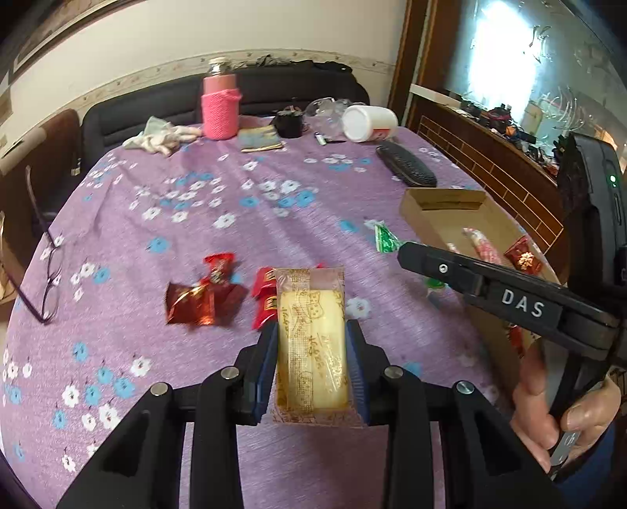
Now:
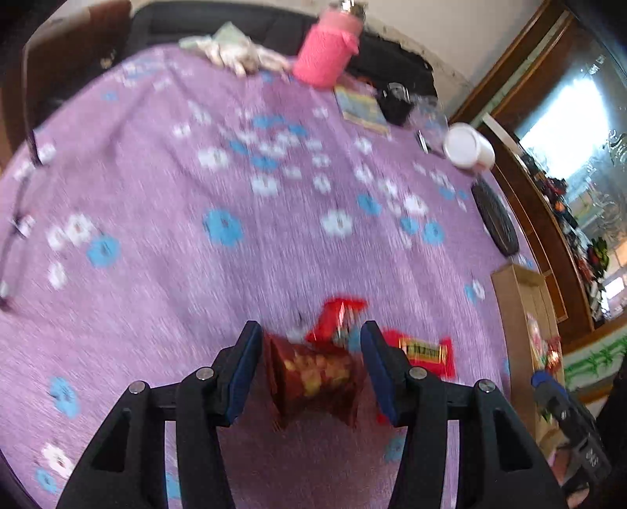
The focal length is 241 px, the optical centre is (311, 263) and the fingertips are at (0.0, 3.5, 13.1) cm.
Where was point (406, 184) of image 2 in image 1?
[285, 177]
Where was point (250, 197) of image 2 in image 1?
[172, 226]
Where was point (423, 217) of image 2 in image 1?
[295, 192]
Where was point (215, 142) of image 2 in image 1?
[151, 204]
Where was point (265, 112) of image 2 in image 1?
[183, 174]
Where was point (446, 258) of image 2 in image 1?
[319, 211]
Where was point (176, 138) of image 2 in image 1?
[131, 210]
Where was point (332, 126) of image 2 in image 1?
[228, 163]
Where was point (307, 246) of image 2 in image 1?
[205, 239]
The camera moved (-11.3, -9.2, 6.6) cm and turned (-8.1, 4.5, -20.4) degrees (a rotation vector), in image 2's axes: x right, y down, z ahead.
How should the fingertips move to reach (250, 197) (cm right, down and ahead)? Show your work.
Match in image 1: (172, 226)
Lens distortion: too large to triangulate
Depth ≈ 16.5 cm
Right of the camera ≈ -4.4 cm
Down from the camera ≈ -4.8 cm
Offset = (right, down, depth) − fingertips = (-4.4, -4.8, 16.5) − (0.0, 3.5, 13.1) = (-4.4, -8.3, 3.4) cm
If I closed now, would that point be between the fingertips? no
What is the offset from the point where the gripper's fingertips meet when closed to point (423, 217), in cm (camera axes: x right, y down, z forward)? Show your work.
Match in image 1: (295, 192)
Lens distortion: too large to triangulate
Depth ≈ 21.9 cm
Right of the camera ≈ 11.1 cm
Down from the camera ≈ -4.6 cm
Offset = (right, down, depth) − fingertips = (11.1, -4.6, 21.9) − (0.0, 3.5, 13.1) = (11.1, -8.1, 8.8) cm
If I closed now, would that point be between the fingertips? no
